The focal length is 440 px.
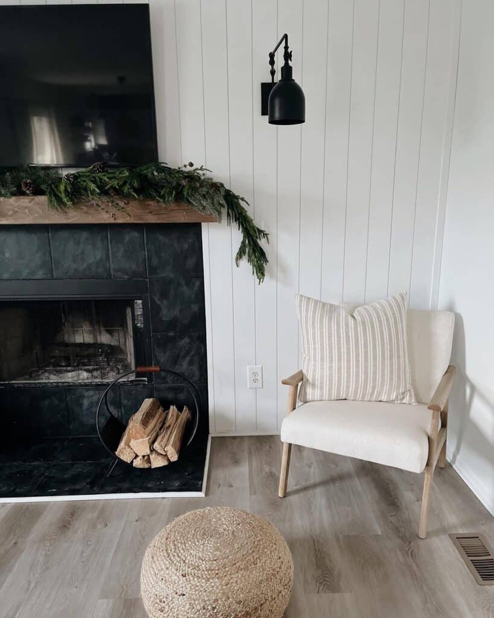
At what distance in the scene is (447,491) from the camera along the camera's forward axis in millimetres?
2055

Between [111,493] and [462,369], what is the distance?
1.83 meters

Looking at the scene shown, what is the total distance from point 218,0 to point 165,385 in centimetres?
203

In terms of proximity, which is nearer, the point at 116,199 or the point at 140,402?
the point at 116,199

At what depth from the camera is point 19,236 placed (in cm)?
232

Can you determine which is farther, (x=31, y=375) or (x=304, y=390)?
(x=31, y=375)

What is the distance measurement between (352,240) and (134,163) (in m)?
1.23

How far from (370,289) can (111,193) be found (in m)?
1.47

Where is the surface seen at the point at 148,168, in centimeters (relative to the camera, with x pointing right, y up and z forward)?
(-48, 68, 211)

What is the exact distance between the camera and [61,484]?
2121mm

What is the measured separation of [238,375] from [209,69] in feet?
5.38

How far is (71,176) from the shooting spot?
2.08 metres

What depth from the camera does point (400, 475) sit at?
7.18 feet

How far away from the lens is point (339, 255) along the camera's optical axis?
244 cm

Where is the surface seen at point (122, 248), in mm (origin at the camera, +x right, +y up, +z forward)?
(-679, 329, 2371)

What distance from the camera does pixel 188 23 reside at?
217 centimetres

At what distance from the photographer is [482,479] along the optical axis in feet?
6.59

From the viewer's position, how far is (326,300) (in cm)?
248

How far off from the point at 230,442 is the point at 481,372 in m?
1.39

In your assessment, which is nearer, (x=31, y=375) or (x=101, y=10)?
(x=101, y=10)

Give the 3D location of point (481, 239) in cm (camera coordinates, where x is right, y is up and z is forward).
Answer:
(110, 32, 204)
